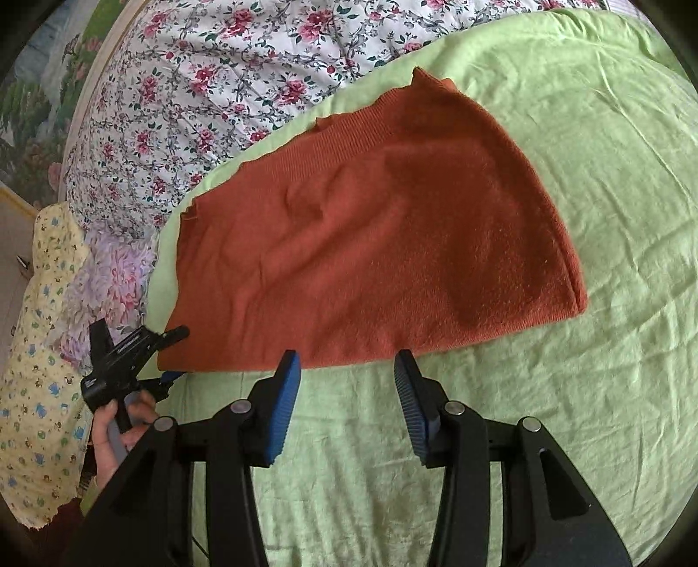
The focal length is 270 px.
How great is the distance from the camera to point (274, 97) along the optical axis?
0.307 m

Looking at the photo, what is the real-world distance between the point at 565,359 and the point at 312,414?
18.2 centimetres

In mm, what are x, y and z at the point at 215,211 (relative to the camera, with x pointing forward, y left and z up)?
(353, 194, 113)

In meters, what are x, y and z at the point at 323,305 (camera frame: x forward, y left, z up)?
(0.225, 0.020, -0.015)

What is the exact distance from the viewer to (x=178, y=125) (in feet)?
1.021

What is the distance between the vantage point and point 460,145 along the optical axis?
180 mm

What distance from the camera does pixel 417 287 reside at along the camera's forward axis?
7.05 inches

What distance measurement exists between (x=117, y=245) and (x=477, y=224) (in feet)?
2.364

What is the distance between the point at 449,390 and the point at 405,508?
85 mm

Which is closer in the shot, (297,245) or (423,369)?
(423,369)

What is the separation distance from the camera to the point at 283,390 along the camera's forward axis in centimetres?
8.9

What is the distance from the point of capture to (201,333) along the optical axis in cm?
29.9

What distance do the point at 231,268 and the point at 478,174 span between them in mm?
281

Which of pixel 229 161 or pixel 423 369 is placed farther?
pixel 229 161

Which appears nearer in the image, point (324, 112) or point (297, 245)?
point (297, 245)

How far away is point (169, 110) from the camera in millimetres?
279

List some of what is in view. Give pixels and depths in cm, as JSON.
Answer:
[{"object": "flowered blanket", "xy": [196, 87], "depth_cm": 25.9}]

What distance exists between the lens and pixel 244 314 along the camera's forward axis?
0.267 metres
